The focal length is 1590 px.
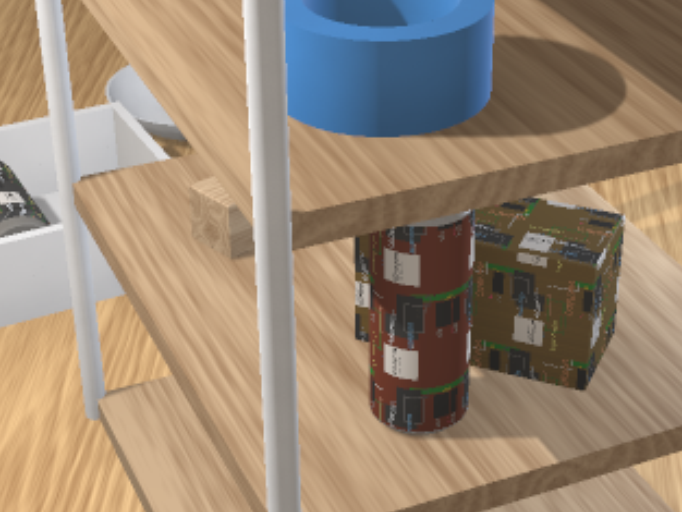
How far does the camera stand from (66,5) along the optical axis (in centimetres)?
186.3

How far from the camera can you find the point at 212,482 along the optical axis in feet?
3.568

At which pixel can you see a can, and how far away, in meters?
(421, 323), 0.794 meters

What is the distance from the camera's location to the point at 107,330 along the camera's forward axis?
1.281 metres

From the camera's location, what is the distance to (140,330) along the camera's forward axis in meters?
1.281

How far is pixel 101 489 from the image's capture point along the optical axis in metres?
1.111
